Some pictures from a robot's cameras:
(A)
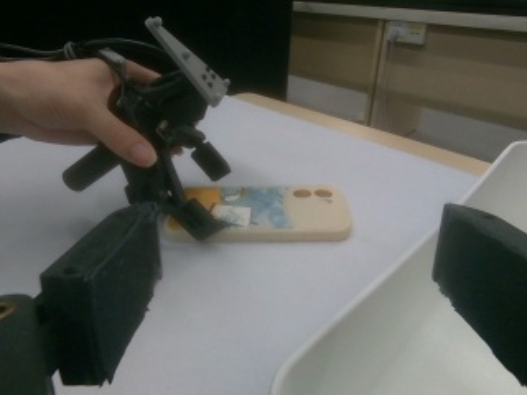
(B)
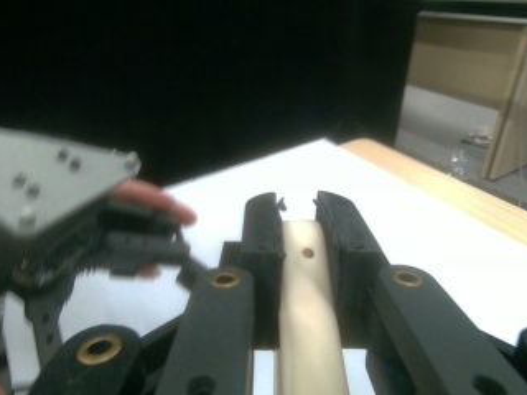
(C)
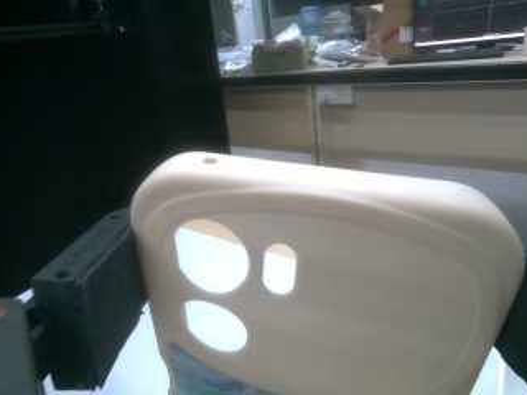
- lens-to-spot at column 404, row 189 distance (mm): 69
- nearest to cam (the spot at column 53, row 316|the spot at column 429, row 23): spot at column 53, row 316
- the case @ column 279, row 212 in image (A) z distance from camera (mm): 333
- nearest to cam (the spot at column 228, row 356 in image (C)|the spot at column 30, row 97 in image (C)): spot at column 228, row 356 in image (C)
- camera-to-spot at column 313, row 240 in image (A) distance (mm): 318
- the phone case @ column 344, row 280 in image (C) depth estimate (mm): 75
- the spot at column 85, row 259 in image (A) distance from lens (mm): 67
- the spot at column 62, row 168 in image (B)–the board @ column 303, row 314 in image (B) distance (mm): 141
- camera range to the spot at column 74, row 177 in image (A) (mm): 313
